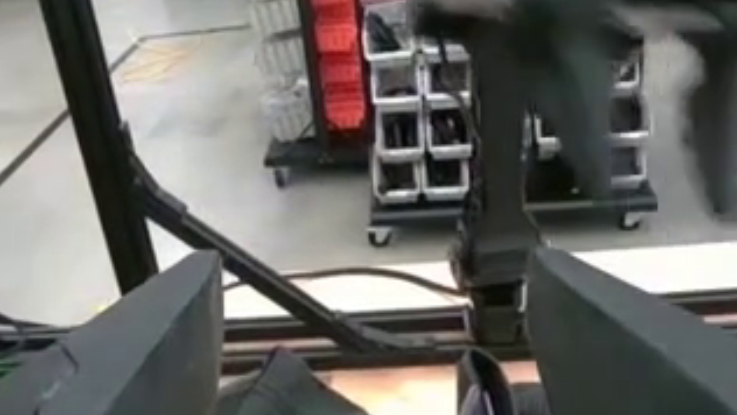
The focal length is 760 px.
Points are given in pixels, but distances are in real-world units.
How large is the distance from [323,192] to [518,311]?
7.095 ft

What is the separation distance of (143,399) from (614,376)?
5.0cm

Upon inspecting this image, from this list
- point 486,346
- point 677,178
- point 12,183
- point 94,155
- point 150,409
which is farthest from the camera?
point 12,183

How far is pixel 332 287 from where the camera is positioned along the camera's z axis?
0.93 m

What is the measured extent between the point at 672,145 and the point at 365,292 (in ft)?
8.09

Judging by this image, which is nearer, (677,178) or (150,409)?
(150,409)

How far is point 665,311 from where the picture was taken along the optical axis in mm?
87

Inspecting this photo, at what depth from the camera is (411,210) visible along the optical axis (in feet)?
8.77

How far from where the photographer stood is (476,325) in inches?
31.85

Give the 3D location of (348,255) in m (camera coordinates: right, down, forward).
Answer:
(-0.072, 0.155, 2.524)

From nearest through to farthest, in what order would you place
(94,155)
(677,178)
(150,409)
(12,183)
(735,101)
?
1. (150,409)
2. (735,101)
3. (94,155)
4. (677,178)
5. (12,183)

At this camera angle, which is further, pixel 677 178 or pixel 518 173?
pixel 677 178

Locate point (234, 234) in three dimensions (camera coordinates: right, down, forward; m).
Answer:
(-0.490, 0.095, 2.711)

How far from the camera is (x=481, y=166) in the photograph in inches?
27.62

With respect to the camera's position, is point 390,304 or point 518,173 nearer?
point 518,173

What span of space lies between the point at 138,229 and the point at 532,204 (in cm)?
201.3

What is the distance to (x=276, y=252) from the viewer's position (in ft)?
8.47

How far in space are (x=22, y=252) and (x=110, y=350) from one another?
9.820ft

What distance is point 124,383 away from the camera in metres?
0.07

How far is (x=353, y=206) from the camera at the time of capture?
9.162 feet

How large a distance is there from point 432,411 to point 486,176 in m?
0.24

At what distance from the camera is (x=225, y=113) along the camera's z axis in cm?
374.1

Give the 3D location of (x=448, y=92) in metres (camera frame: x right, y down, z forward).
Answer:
(0.260, -0.384, 2.502)
